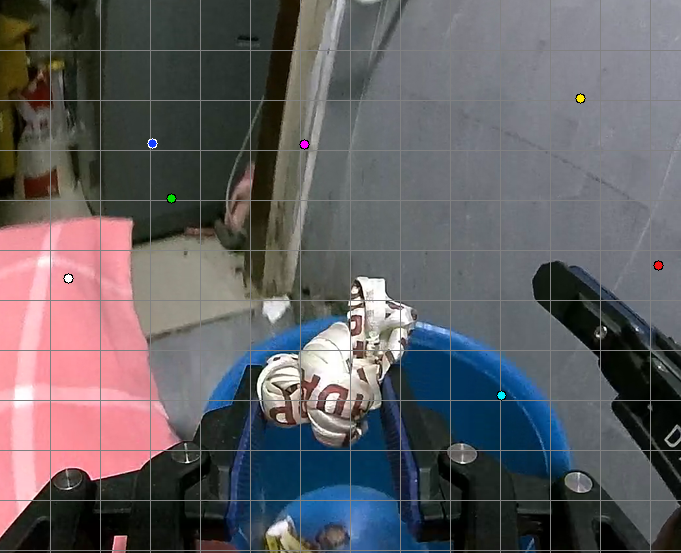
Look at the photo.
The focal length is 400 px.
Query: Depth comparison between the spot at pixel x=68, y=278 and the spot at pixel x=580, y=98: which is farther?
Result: The spot at pixel x=580, y=98.
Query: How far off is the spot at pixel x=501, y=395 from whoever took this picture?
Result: 12.4 inches.
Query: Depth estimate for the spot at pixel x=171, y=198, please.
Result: 41.4 inches.
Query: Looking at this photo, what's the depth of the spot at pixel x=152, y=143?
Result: 36.1 inches.
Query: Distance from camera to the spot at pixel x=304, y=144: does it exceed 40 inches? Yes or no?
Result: No.
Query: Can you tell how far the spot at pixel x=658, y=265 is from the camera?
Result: 16.1 inches.
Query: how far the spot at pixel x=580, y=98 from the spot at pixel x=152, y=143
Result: 37.6 inches.
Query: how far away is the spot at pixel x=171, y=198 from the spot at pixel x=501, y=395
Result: 39.9 inches.
